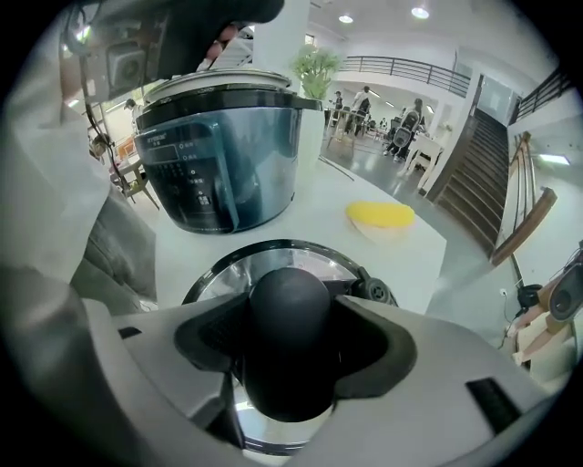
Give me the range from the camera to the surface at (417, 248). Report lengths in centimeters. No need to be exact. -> Somewhere near 24 centimeters.
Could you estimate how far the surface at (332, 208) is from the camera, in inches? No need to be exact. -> Roughly 12 inches from the viewpoint.
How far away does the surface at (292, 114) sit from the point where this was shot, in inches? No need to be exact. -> Maybe 5 inches.
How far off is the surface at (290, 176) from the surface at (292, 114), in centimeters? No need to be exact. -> Estimated: 9 centimeters.
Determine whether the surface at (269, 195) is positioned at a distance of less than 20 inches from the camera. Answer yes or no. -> yes
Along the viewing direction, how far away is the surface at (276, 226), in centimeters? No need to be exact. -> It's roughly 24 centimeters from the lens.
